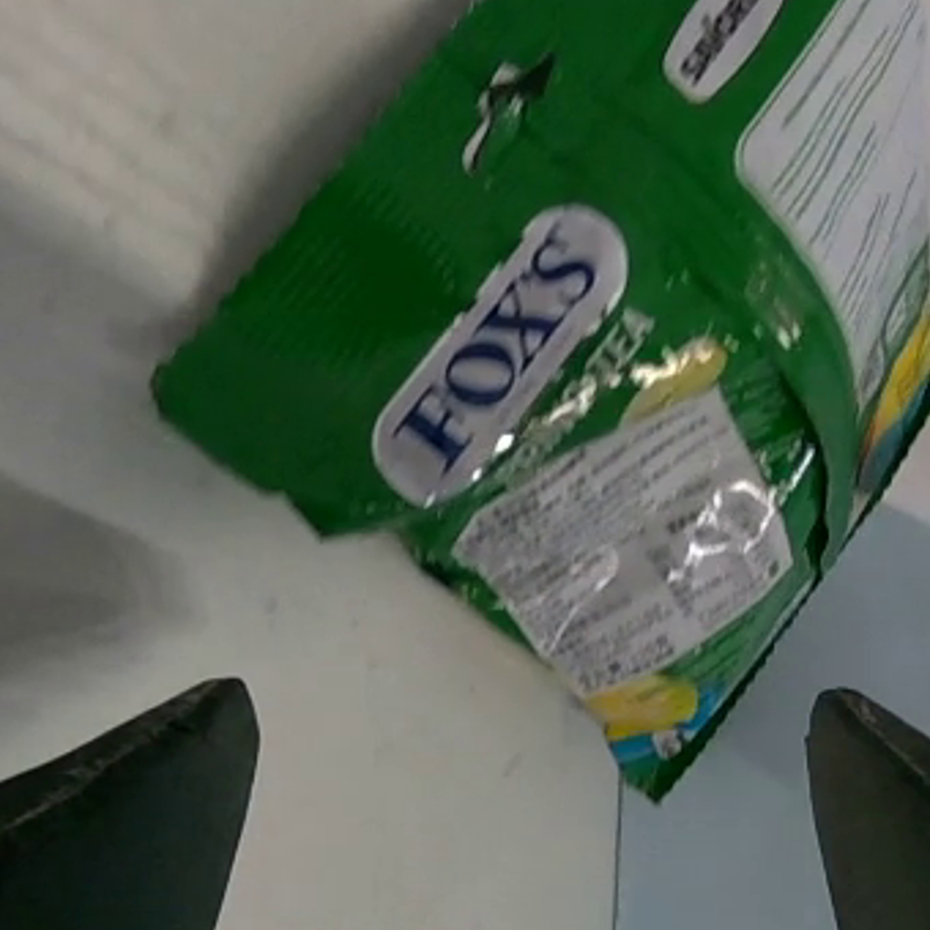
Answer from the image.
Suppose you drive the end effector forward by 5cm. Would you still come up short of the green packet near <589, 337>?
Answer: no
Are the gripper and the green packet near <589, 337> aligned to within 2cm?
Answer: no
